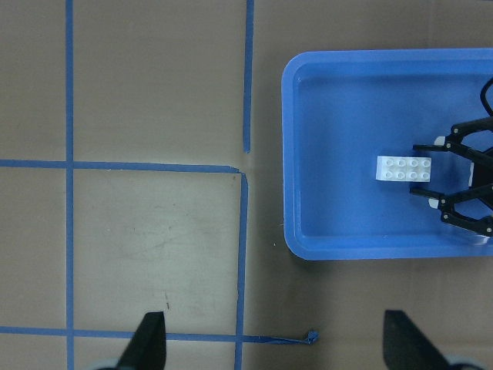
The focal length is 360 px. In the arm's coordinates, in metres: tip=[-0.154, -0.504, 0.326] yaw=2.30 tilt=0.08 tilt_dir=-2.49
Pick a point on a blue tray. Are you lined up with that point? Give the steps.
Blue tray: at (357, 107)
Where the gripper would land: (258, 219)
Offset right in the picture: about 0.136 m
Offset up in the picture: about 0.151 m
Picture right, in the arm's axes = (cos(yaw), sin(yaw)) = (cos(2.30), sin(2.30)) = (-0.666, 0.746)
Picture up, in the arm's axes = (-sin(yaw), cos(yaw)) = (-0.746, -0.666)
Move = offset right * picture right + offset up * picture up = 0.136 * (-0.666, 0.746) + 0.151 * (-0.746, -0.666) = (-0.203, 0.001) m
New position = tip + move = (-0.154, -0.504) + (-0.203, 0.001) = (-0.357, -0.503) m
Distance to move = sqrt((-0.203)^2 + 0.001^2) = 0.203 m
Lined up (within 0.02 m)? 0.203 >= 0.02, so no
